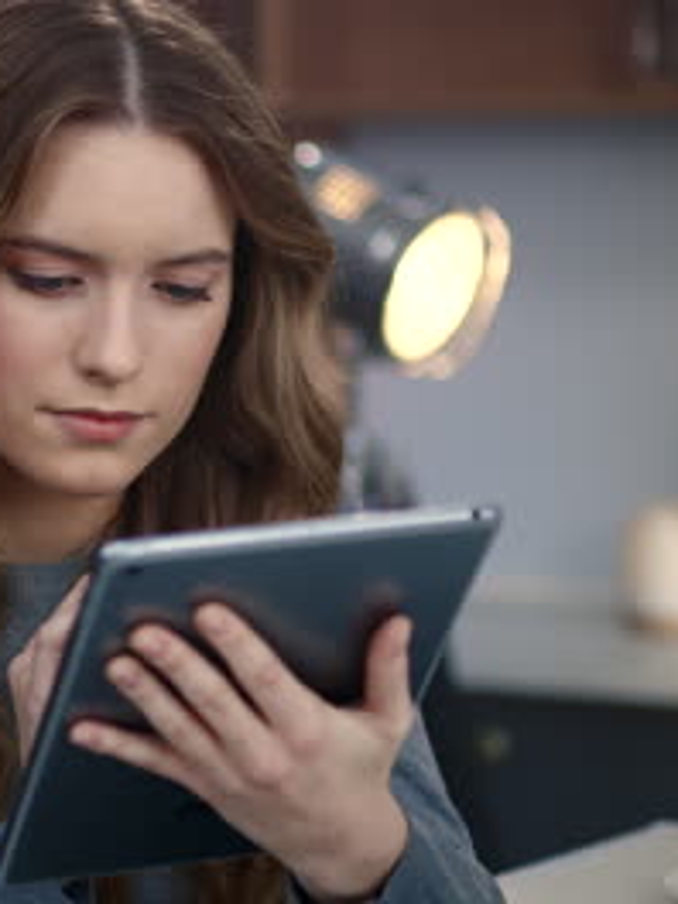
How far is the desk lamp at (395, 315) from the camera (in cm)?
353.5
